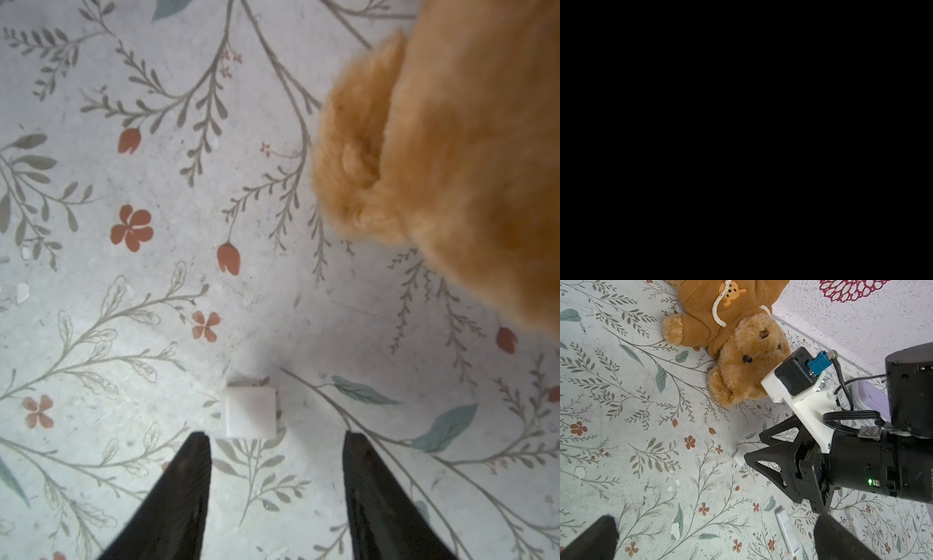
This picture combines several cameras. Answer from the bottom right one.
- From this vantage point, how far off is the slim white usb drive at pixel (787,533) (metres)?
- About 0.323 m from the camera.
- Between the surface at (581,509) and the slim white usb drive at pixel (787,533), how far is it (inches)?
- Approximately 10.3 in.
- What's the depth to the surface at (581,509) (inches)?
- About 7.6 in.
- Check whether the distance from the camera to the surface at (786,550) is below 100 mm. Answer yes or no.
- No.
